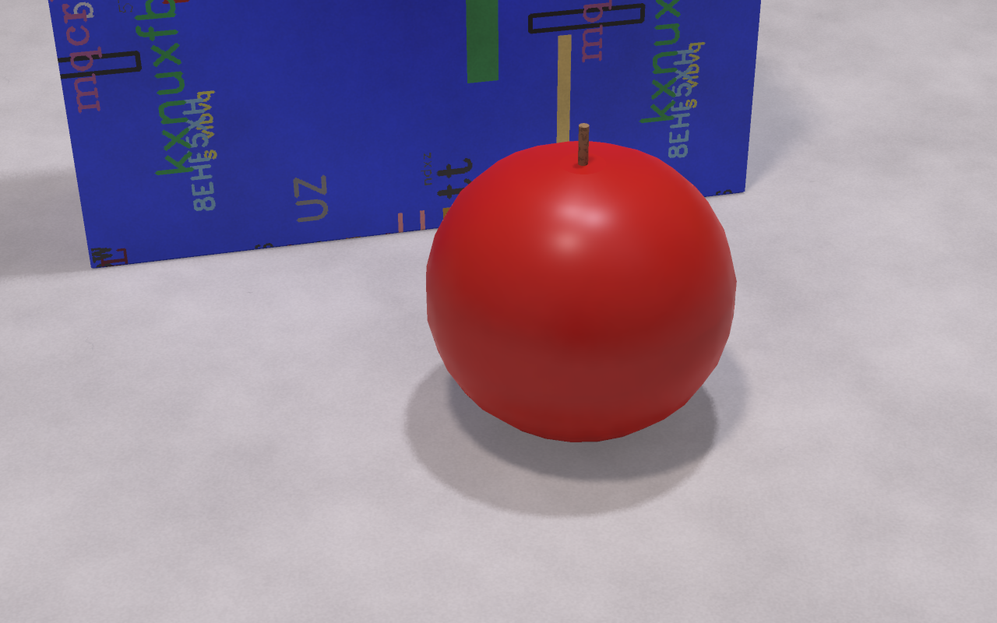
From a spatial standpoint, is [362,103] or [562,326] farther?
[362,103]

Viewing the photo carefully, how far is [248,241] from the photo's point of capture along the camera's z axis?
1.665 ft

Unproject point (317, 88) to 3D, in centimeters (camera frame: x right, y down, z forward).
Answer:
(-5.3, -6.5, 48.6)

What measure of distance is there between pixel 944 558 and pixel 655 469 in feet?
0.241

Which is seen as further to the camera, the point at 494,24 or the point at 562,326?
the point at 494,24

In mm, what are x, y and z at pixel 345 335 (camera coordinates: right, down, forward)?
(-43, 7, 470)

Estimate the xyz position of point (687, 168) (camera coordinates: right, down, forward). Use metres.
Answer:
(0.060, -0.045, 0.529)

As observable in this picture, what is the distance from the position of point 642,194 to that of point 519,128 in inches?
4.72

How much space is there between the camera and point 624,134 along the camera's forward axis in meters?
0.517

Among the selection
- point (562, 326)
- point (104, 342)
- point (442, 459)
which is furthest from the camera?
point (104, 342)

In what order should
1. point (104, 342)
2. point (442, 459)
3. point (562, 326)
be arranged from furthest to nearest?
point (104, 342) > point (442, 459) > point (562, 326)

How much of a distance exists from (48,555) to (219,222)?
0.461 feet

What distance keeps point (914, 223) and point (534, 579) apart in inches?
8.08

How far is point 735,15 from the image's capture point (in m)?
0.504

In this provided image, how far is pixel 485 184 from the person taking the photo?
406mm

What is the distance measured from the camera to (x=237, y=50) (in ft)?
1.555

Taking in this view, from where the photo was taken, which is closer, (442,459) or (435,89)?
(442,459)

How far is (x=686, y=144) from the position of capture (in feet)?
1.719

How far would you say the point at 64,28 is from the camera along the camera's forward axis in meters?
0.459

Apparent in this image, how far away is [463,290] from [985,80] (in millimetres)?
296

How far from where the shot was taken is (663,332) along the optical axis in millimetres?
389

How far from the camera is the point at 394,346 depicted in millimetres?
465

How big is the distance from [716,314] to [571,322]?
3.9 centimetres
